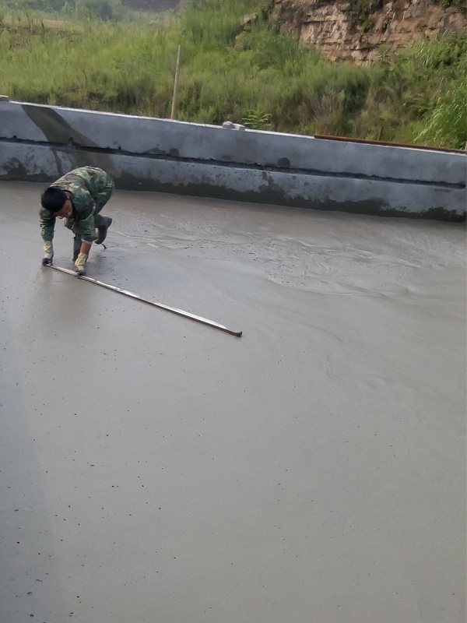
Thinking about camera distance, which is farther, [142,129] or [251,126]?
[251,126]

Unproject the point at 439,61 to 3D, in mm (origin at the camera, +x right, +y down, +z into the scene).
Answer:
(3558, -4311, 11406)

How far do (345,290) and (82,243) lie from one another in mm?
2058

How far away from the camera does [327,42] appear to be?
14.0 metres

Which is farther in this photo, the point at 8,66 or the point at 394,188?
the point at 8,66

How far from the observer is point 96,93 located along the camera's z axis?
11852mm

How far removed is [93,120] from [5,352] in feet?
13.6

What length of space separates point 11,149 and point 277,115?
4970mm

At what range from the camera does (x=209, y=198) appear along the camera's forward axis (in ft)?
24.5

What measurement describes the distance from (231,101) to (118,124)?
423cm

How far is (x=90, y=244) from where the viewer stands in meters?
4.92

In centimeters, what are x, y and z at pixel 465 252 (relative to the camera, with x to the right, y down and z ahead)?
(229, -58, 653)

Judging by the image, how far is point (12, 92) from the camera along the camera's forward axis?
11.4 meters

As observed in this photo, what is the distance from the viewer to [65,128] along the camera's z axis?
722 cm

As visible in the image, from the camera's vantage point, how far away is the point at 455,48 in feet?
37.6

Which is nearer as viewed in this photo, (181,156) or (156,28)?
(181,156)

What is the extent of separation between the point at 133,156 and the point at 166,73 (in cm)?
556

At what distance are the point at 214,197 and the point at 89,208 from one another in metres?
2.78

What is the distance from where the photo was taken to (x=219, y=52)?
45.3 ft

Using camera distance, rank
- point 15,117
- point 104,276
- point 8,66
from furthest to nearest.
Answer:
point 8,66
point 15,117
point 104,276

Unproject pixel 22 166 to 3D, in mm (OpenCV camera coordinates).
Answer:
(-2315, -1590, 7230)

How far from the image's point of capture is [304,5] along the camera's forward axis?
15000mm

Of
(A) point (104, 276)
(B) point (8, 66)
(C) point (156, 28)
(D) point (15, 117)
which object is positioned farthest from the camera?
(C) point (156, 28)
